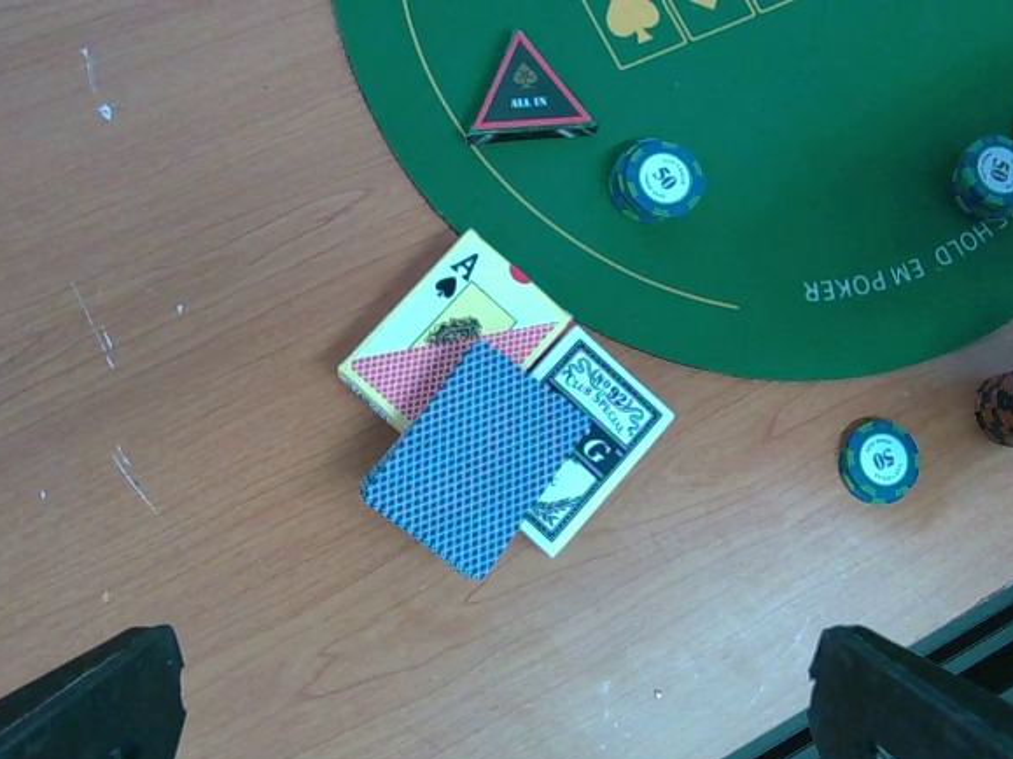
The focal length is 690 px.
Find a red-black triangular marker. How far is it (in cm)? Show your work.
Pixel: (527, 104)
Edge pixels: (481, 142), (558, 79)
Span in pixels = √((558 − 481)² + (142 − 79)²) = 99 px
Physical span ≈ 5.2 cm
Distance = focal length × physical span ÷ span in pixels = 690 × 5.2 ÷ 99 = 36.2 cm
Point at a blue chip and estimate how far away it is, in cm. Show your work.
Pixel: (880, 462)
Edge pixels: (850, 433), (907, 490)
Span in pixels = √((907 − 850)² + (490 − 433)²) = 81 px
Physical span ≈ 4.0 cm
Distance = focal length × physical span ÷ span in pixels = 690 × 4.0 ÷ 81 = 34.1 cm
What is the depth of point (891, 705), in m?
0.077
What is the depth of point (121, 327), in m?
0.320
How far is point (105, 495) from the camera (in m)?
0.310
